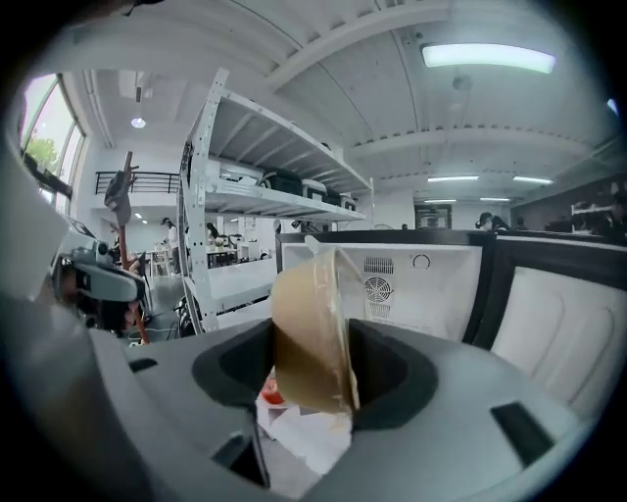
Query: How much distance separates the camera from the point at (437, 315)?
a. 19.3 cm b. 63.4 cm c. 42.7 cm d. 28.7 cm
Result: d
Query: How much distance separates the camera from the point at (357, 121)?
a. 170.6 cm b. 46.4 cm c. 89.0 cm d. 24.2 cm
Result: a
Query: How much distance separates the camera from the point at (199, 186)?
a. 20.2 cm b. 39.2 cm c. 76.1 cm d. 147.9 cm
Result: b
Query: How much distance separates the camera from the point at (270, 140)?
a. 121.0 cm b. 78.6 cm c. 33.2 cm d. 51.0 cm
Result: b
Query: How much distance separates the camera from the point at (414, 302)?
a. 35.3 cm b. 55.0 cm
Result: a
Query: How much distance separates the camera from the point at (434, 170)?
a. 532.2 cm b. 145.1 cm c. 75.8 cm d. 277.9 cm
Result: d
